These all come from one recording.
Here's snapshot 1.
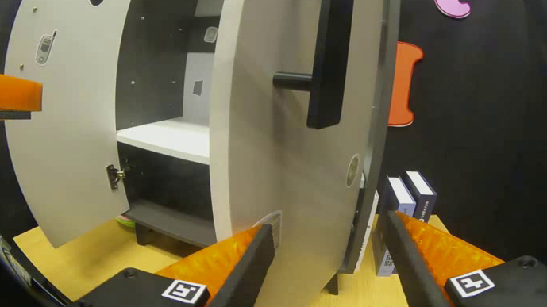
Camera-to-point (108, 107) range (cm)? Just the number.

44.8

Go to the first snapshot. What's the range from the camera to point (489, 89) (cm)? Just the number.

62.3

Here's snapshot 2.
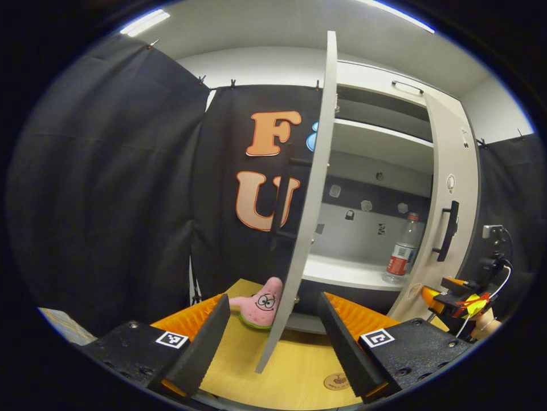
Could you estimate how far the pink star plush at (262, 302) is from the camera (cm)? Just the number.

50.0

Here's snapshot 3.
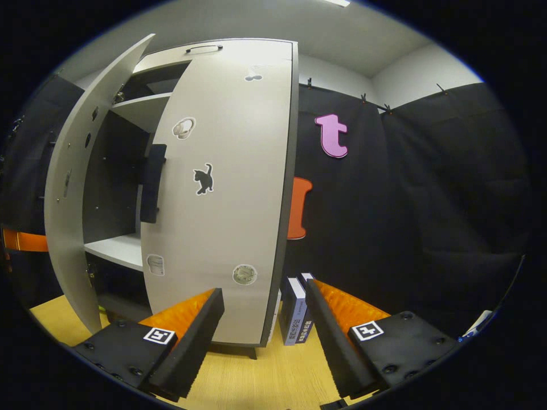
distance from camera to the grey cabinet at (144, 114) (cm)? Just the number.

39.9

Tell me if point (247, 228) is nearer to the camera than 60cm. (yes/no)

Yes

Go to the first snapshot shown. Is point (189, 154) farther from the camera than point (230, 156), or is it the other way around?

point (189, 154)

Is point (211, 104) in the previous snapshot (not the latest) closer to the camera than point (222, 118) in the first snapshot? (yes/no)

No

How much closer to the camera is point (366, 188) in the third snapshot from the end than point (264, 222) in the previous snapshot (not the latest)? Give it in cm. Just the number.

53.2

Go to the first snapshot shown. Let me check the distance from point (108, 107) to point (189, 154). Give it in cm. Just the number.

22.7

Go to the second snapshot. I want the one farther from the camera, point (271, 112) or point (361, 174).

point (271, 112)

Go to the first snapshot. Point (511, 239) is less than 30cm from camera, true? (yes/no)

No

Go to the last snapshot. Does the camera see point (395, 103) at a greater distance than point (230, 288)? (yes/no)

Yes

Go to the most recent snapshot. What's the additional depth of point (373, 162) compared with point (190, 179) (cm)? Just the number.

58.0

